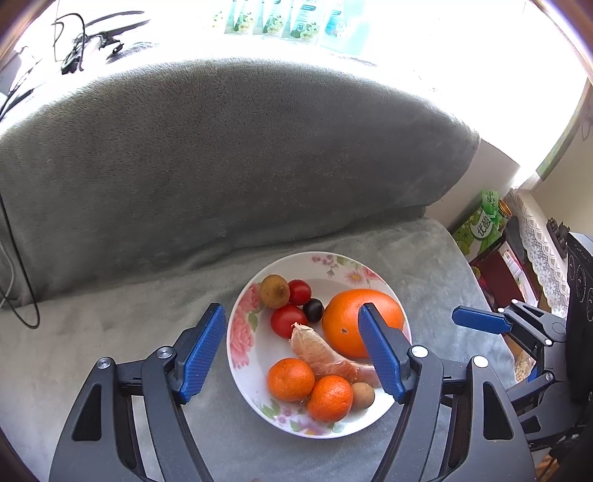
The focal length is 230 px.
point column 340, row 308 to the boxes located at column 482, row 226 straight line = 655 millimeters
the boxes located at column 482, row 226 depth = 520 millimeters
camera range to point column 205, row 227 = 209 millimeters
distant one of point column 473, row 210, point column 198, row 109 = Point column 473, row 210
measured distance point column 161, row 207 to point column 198, row 109 = 89 millimeters
camera distance difference point column 161, row 207 vs point column 175, row 169 = 23 millimeters
point column 312, row 307 camera depth = 207 millimeters
